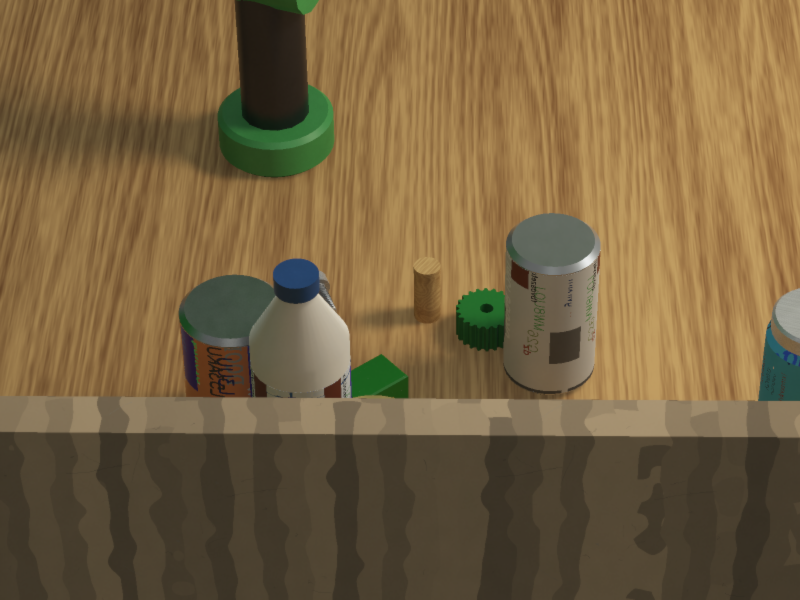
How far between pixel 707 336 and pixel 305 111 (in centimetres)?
37.8

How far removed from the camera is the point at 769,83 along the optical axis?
208.7 cm

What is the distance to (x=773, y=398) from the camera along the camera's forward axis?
170.2cm

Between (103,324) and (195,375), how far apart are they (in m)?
0.169

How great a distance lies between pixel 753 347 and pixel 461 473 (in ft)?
2.959

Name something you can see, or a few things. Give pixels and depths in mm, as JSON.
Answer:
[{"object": "cylinder", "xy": [427, 290], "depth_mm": 1847}, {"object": "can", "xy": [551, 303], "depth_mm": 1746}]

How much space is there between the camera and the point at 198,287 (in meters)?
1.735

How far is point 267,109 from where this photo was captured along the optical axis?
197.6cm

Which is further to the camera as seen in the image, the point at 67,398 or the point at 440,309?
the point at 440,309

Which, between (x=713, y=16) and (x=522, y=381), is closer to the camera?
(x=522, y=381)

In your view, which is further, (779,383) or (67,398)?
(779,383)

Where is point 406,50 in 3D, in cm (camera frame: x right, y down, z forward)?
(0.5, -21.1, 212.7)

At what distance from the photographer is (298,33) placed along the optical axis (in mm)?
1941

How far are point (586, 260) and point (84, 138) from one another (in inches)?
19.76

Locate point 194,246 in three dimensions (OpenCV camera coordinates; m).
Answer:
(-0.158, -0.041, 1.938)

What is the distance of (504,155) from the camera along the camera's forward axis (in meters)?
2.019

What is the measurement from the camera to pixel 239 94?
2.025 meters

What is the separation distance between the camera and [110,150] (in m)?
2.029
